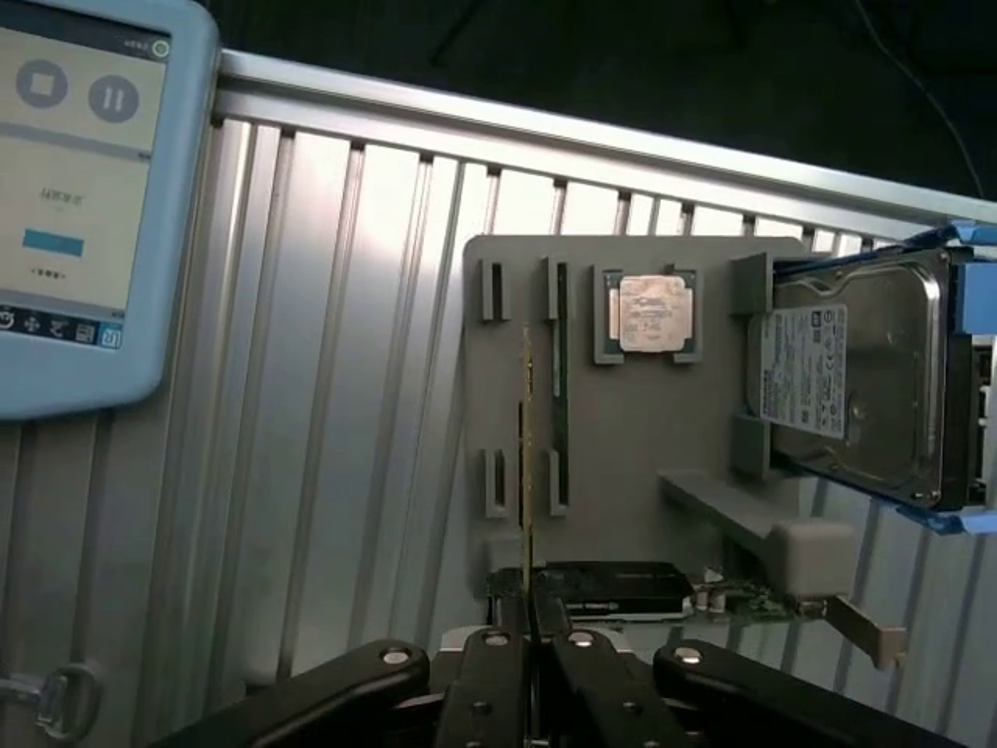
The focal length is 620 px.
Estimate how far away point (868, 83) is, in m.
1.256
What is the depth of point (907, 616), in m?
0.406
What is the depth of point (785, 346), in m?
0.323
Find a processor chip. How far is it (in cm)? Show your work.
Pixel: (656, 303)
Endpoints: (655, 276), (655, 352)
Size in the image = 352 - 276 = 76 px
Real size ≈ 4.4 cm
Depth = focal length × real size / size in the image = 620 × 4.4 / 76 = 35.9 cm
